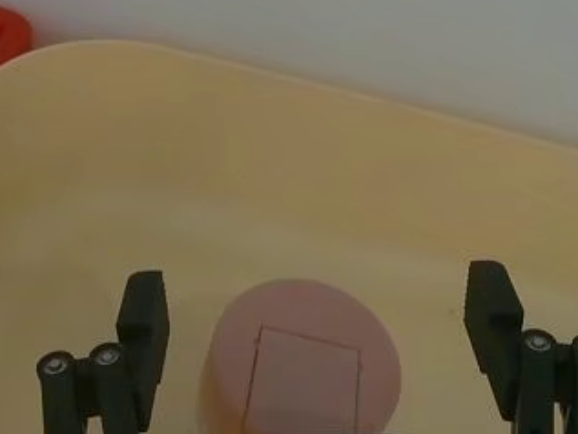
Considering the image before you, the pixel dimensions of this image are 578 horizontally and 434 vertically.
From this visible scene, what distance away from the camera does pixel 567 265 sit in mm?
301

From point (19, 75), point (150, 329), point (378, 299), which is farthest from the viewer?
point (378, 299)

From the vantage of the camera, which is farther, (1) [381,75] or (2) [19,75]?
(1) [381,75]

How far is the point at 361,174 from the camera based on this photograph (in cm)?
28.3

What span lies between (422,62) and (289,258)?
9.6cm

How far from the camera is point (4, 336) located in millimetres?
251

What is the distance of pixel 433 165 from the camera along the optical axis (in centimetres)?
27.6

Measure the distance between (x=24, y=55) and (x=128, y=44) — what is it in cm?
3.7

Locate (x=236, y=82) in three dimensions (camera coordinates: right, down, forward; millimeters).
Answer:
(-19, -50, 261)

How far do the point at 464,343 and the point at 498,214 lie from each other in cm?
5.3

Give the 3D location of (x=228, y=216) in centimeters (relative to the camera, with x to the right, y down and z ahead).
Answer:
(-2.5, -0.1, 30.1)

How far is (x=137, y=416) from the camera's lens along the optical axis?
0.461 ft

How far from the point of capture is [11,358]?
0.247 meters

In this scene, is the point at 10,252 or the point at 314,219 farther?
the point at 314,219

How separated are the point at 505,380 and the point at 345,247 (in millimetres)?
158

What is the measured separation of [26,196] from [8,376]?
0.067 meters

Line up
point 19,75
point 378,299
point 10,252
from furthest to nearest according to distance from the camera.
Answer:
point 378,299
point 10,252
point 19,75

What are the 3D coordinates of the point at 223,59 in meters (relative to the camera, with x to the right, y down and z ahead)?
(-0.024, -0.058, 0.258)

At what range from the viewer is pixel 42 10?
0.279 metres

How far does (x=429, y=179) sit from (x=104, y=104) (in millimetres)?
129

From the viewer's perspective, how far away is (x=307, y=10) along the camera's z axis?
25.7 centimetres

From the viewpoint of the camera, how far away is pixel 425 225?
29.7 cm

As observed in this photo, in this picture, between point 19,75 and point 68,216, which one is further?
point 68,216
